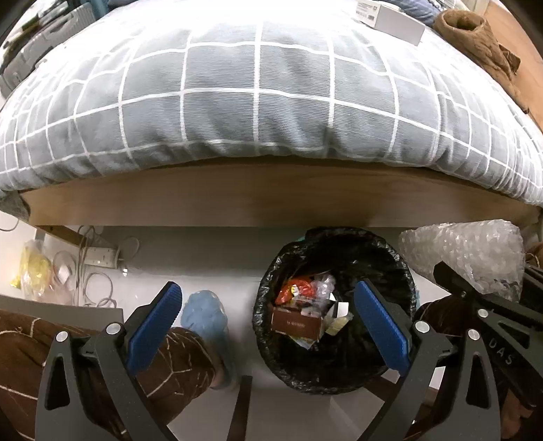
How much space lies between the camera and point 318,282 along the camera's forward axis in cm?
45.2

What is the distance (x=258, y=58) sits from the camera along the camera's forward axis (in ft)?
0.350

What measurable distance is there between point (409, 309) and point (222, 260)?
0.464 meters

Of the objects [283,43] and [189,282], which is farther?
[189,282]

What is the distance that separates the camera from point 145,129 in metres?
0.121

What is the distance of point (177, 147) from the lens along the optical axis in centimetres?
13.4

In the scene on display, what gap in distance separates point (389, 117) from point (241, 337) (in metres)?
0.556

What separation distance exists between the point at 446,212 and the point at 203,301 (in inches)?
22.17

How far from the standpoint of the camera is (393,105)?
11.6 cm

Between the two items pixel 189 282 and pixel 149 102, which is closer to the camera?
pixel 149 102

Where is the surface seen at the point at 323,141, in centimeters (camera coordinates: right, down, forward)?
(3.5, -5.2, 13.4)

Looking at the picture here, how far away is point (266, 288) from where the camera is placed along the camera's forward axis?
0.304 metres

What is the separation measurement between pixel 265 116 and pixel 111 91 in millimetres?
118

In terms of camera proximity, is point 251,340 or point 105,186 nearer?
point 105,186

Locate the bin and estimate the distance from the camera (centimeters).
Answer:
(335, 310), 43.0 centimeters

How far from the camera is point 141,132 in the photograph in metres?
0.121

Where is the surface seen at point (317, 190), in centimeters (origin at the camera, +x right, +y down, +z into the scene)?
(5.1, -3.3, 23.5)

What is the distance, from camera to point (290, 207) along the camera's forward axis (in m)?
0.281
